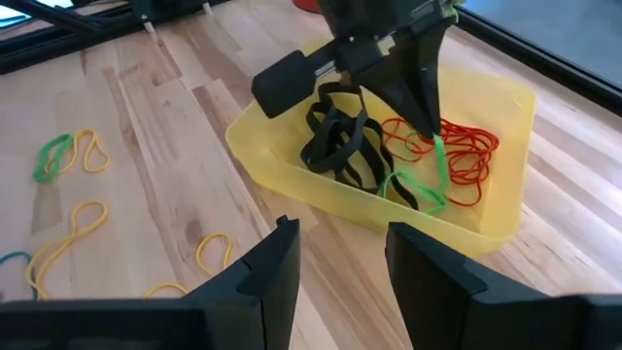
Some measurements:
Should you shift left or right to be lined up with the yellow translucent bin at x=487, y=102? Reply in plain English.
Right.

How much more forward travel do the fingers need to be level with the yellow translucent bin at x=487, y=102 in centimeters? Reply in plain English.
26.9 cm along the approach axis.

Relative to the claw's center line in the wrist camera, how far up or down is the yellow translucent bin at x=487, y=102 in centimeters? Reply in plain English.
0.7 cm up in the tool frame.

